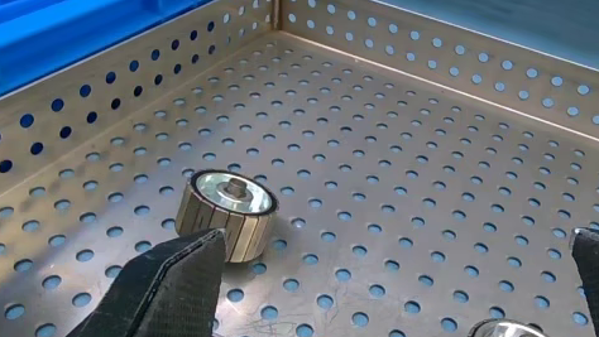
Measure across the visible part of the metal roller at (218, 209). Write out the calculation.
Physical size ≈ 3.6 cm
Edge pixels: (185, 192), (269, 235)
Apparent size = √((269 - 185)² + (235 - 192)²) = 94 px
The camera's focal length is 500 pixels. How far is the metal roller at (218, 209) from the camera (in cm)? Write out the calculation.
Depth = focal length × physical size / apparent size = 500 × 3.6 / 94 = 19.1 cm
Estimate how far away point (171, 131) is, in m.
0.258
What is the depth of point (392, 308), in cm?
19.4
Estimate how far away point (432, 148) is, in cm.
27.6
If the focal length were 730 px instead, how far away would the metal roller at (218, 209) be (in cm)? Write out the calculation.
Depth = focal length × physical size / apparent size = 730 × 3.6 / 94 = 28.0 cm
